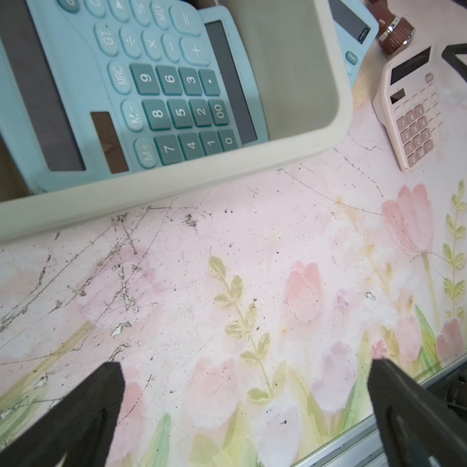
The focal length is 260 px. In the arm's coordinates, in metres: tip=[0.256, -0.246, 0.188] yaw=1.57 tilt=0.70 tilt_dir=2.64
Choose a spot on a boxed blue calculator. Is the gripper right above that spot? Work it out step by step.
Boxed blue calculator: at (140, 81)
Going straight down, the gripper lands at: (180, 306)
Error right in the picture ~ -0.041 m
Error up in the picture ~ 0.143 m
Picture right, in the arm's axes = (cos(yaw), sin(yaw)) = (cos(1.57), sin(1.57)) = (0.001, 1.000)
Picture up, in the arm's axes = (-sin(yaw), cos(yaw)) = (-1.000, 0.001)
Move = error right * picture right + error up * picture up = -0.041 * (0.001, 1.000) + 0.143 * (-1.000, 0.001) = (-0.143, -0.041) m
Target = tip + move = (0.256, -0.246) + (-0.143, -0.041) = (0.113, -0.287) m
Length of the move = sqrt((-0.143)**2 + (-0.041)**2) = 0.149 m
Lined up (within 0.02 m)? 0.149 >= 0.02, so no
